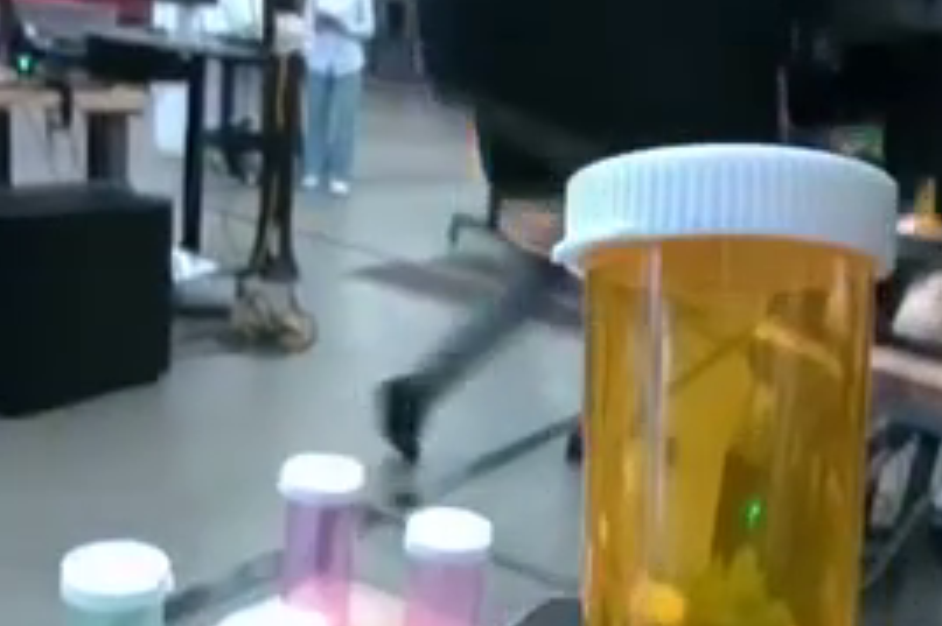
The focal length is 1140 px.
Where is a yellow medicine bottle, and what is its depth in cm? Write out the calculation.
Pixel: (726, 246)
Edge pixels: (586, 567), (855, 585)
Span in pixels = sqrt((855 - 586)**2 + (585 - 567)**2) = 270 px
Physical span ~ 2.1 cm
Depth = focal length * physical span / span in pixels = 1140 * 2.1 / 270 = 8.9 cm
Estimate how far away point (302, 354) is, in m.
3.883
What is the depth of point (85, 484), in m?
2.741
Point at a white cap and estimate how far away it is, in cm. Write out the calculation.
Pixel: (688, 190)
Edge pixels: (566, 206), (898, 210)
Span in pixels = sqrt((898 - 566)**2 + (210 - 206)**2) = 332 px
Physical span ~ 2.6 cm
Depth = focal length * physical span / span in pixels = 1140 * 2.6 / 332 = 8.9 cm
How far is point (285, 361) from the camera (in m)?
3.818
